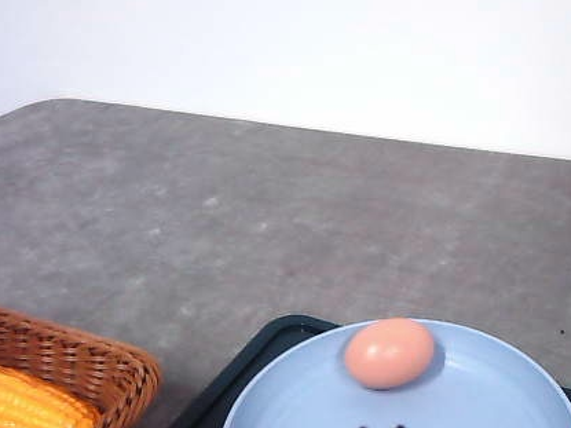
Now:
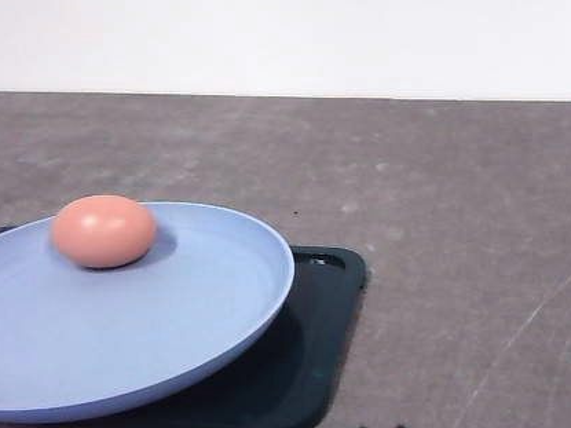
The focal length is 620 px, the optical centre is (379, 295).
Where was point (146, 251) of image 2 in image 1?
[425, 376]
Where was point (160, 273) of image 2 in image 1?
[436, 402]
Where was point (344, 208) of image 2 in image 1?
out of view
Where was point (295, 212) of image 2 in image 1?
[561, 331]
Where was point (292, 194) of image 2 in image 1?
[557, 304]
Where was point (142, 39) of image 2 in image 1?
[408, 90]
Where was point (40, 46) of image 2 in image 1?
[313, 88]
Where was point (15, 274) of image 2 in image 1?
[311, 384]
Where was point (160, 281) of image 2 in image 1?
[437, 413]
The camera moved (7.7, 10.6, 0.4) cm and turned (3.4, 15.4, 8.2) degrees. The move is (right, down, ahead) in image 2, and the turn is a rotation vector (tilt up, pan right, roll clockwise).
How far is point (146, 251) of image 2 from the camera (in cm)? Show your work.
Match in image 1: (425, 376)
Lens distortion: small
Corrected for the turn = (425, 376) rotated by (-3.4, -15.4, -8.2) degrees = (271, 420)
Shift in y = 420 - 251 = 169 px
Pixels from centre = 420 - 295 = 125 px
Depth = (focal length × move down - pixels from centre × move ahead) / shift = (620 × 10.6 - 125 × 0.4) / 169 = (6572 - 50) / 169 = 6522 / 169 = 38.6 cm
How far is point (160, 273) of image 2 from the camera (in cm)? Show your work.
Match in image 1: (436, 402)
Lens distortion: small
Corrected for the turn = (436, 402) rotated by (-3.4, -15.4, -8.2) degrees = (286, 444)
Shift in y = 444 - 273 = 171 px
Pixels from centre = 444 - 295 = 149 px
Depth = (focal length × move down - pixels from centre × move ahead) / shift = (620 × 10.6 - 149 × 0.4) / 171 = (6572 - 59.6) / 171 = 6512.4 / 171 = 38.1 cm
